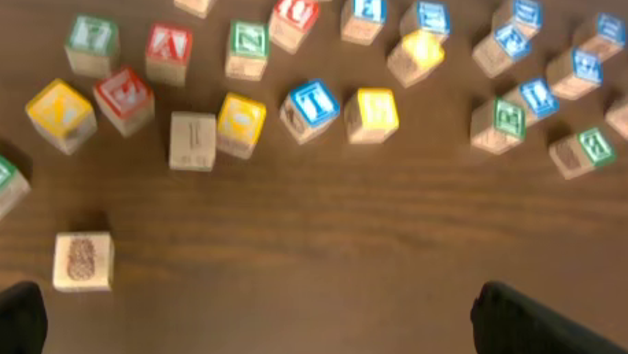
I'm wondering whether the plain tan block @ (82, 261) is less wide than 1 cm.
No.
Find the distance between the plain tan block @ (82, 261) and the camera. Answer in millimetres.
257
